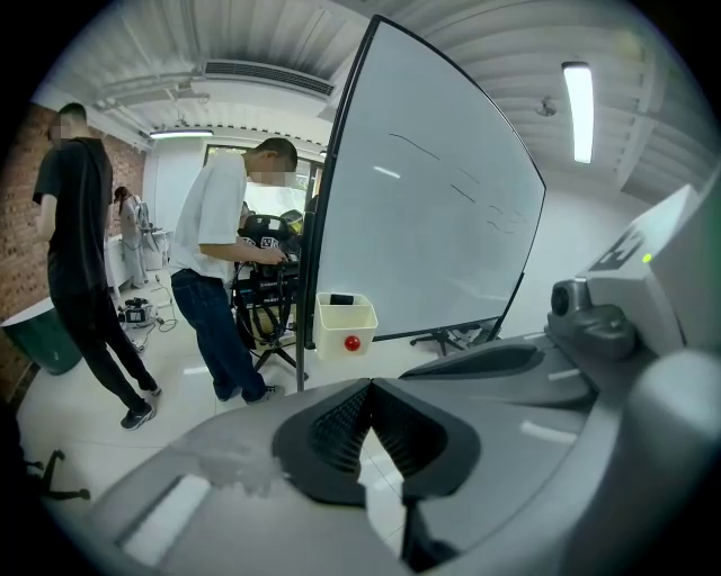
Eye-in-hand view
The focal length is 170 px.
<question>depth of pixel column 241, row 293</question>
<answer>Roughly 73.7 centimetres.</answer>
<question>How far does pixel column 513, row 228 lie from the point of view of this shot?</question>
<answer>Roughly 58.2 centimetres.</answer>
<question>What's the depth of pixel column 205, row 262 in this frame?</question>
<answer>Approximately 49.6 centimetres.</answer>
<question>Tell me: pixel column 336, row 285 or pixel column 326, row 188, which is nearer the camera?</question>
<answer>Pretty sure it's pixel column 326, row 188.</answer>
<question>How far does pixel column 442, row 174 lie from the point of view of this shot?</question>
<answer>I'd say 36.0 centimetres.</answer>
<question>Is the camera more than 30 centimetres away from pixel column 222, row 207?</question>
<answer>yes</answer>
